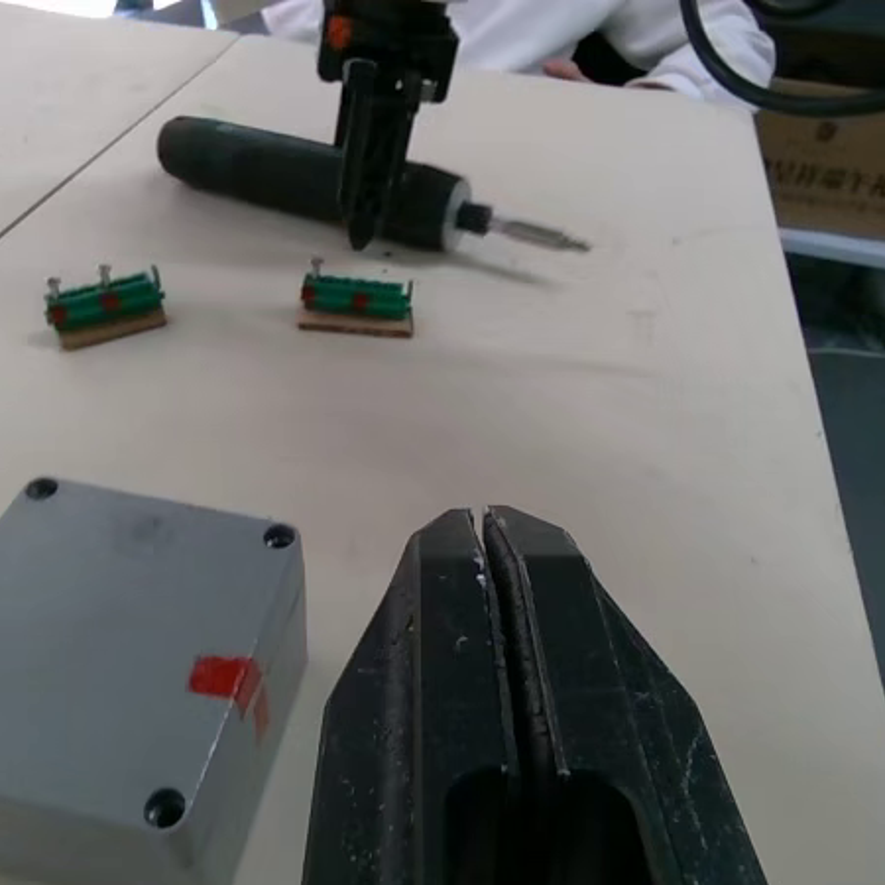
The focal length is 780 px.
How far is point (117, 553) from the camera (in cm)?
17.9
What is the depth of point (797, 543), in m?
0.269
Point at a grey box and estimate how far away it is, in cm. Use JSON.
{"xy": [71, 726], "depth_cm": 14.9}
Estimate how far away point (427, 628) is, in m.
0.068
